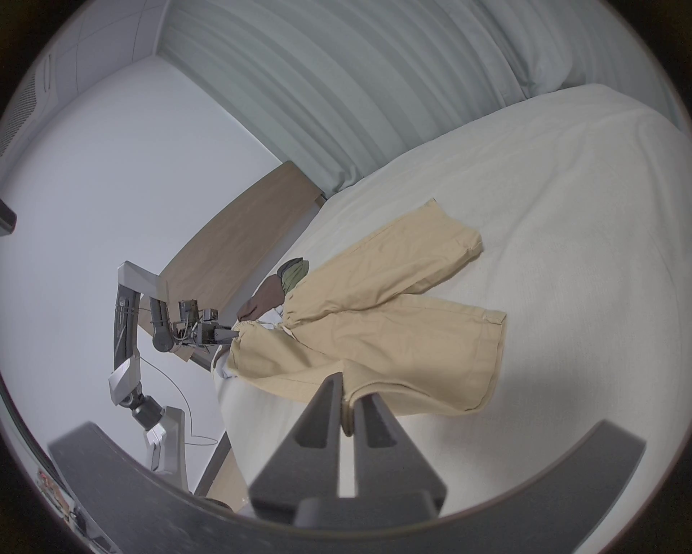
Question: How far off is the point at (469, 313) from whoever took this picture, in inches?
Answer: 7.2 inches

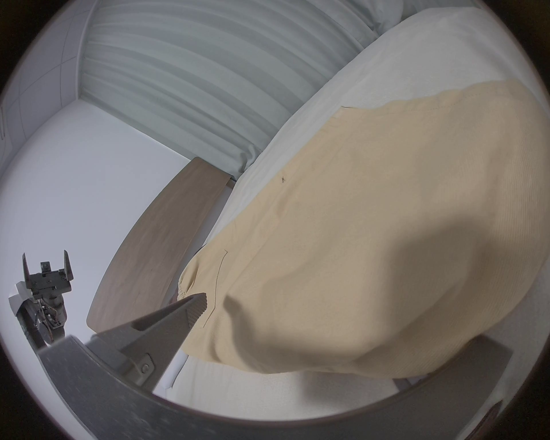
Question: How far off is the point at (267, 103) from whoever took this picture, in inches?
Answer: 32.6 inches

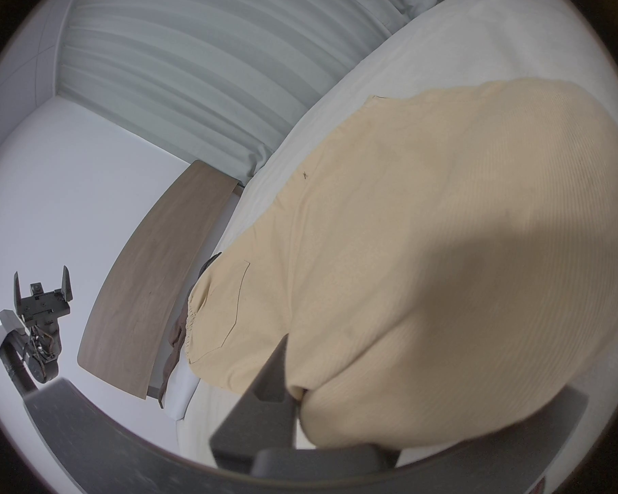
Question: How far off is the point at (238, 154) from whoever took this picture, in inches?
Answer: 43.5 inches

